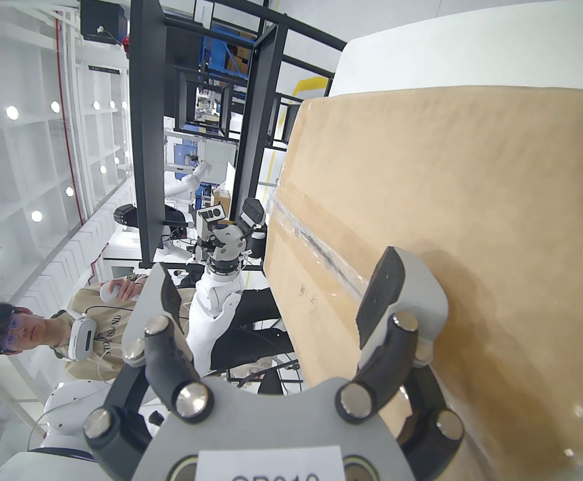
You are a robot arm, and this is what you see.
point (208,170) to the cardboard box at pixel (432,182) dist	183 cm
shallower of the cardboard box at pixel (432,182) and point (208,170)	The cardboard box at pixel (432,182)
point (327,5) camera depth	161 cm
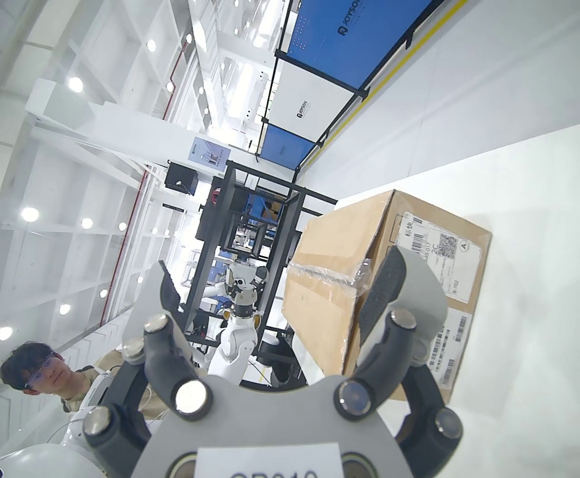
the printed barcode label at pixel (458,259) to the box at pixel (336,235) dist	16 cm
shallower of point (458,274) and the box at pixel (336,235)	Point (458,274)
point (52,325) camera depth	343 cm
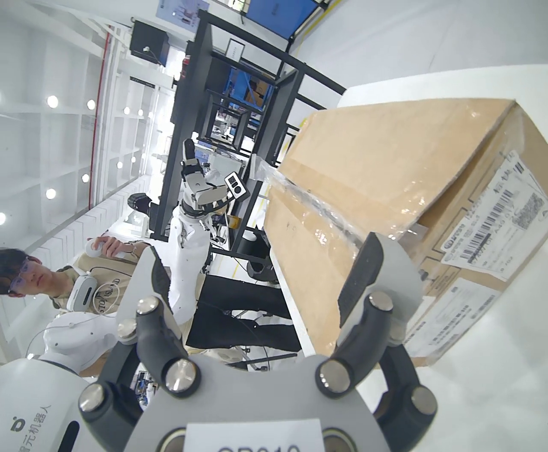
the wrinkled tape strip at pixel (318,206) to the box at pixel (385,170) dist	8 cm
shallower of point (315,196) and the box at pixel (385,170)	The box at pixel (385,170)
point (205,71) camera depth	83 cm
